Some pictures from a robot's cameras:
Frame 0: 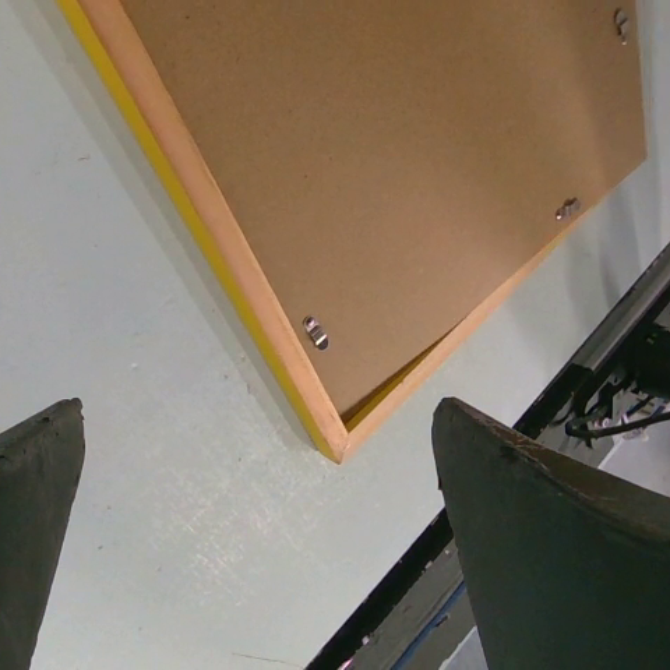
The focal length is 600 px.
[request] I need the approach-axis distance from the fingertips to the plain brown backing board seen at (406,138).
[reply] Roughly 0.217 m.
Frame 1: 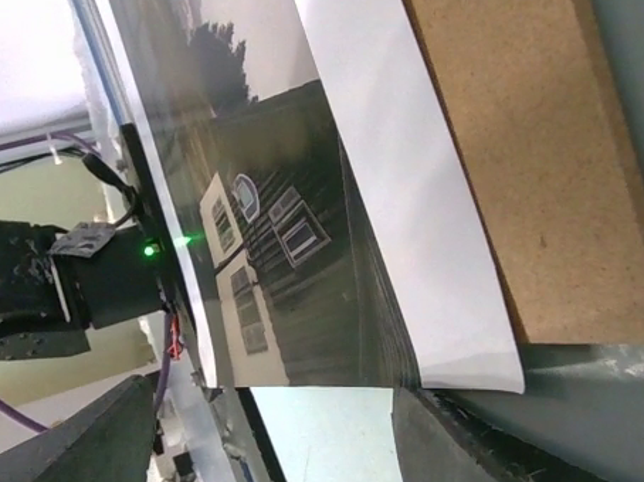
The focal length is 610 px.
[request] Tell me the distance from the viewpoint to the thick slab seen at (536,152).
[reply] Roughly 0.083 m.
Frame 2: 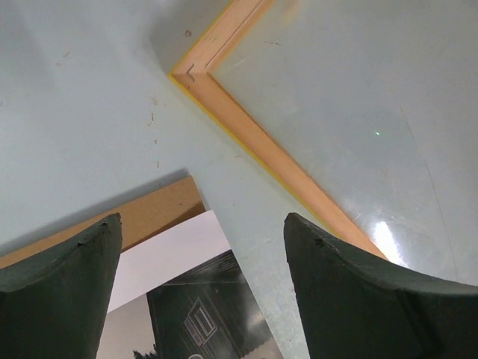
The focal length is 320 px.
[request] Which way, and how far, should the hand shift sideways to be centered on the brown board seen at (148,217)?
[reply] 0.038 m left.
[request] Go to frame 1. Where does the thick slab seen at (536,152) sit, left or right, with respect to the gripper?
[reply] Right.
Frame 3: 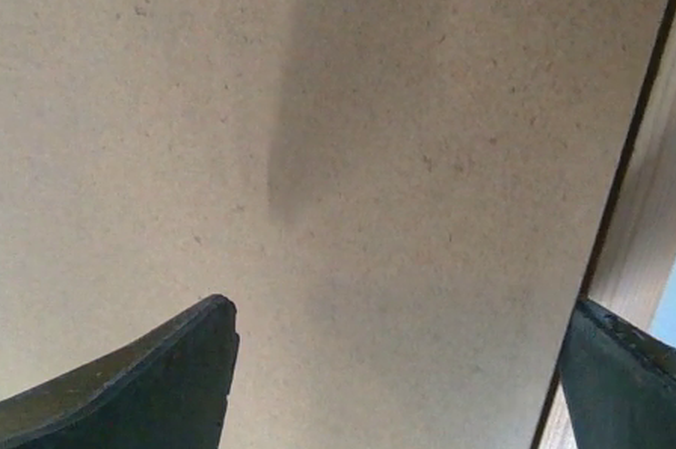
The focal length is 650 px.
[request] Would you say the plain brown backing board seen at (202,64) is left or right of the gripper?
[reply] Left.
